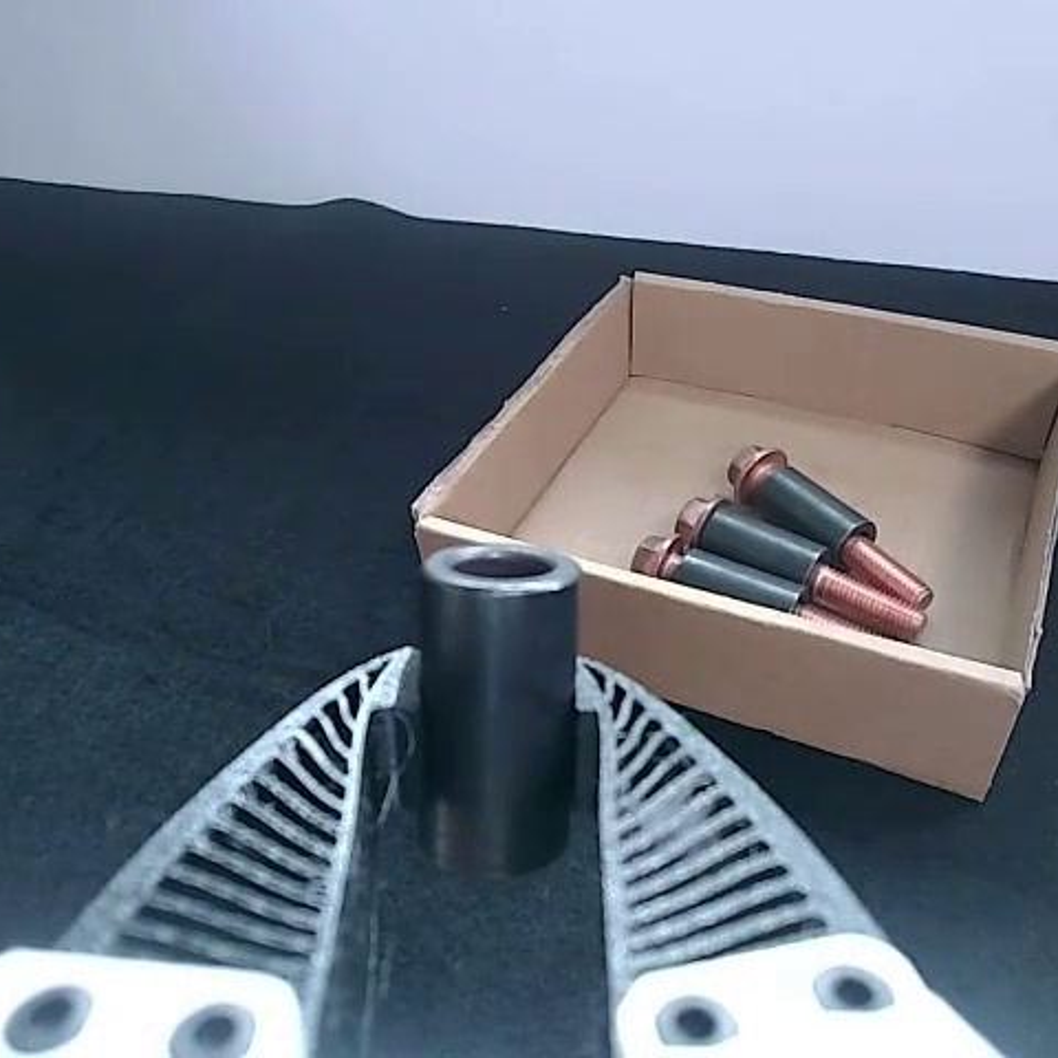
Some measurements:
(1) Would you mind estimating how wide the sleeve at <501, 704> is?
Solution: Looks like 1.9 centimetres.
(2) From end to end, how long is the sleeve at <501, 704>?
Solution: 3.9 centimetres or so.
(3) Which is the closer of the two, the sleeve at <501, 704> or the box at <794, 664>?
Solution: The closer one is the sleeve.
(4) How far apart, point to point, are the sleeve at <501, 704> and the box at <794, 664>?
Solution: Roughly 15.3 centimetres.
